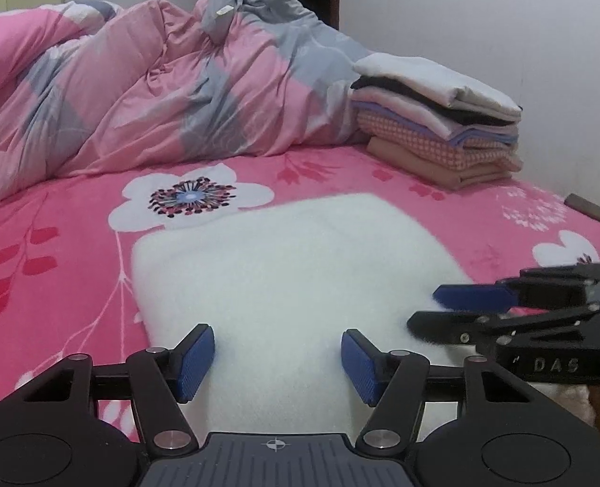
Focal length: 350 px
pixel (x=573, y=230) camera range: 42 centimetres.
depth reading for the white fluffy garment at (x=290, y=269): 20 centimetres.
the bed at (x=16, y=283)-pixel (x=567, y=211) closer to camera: The bed at (x=16, y=283).
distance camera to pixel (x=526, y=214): 45 centimetres.
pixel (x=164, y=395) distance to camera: 7 centimetres.
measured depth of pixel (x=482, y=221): 42 centimetres.
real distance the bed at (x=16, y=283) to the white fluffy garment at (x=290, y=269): 29 centimetres.
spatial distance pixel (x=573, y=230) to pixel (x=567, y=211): 11 centimetres.
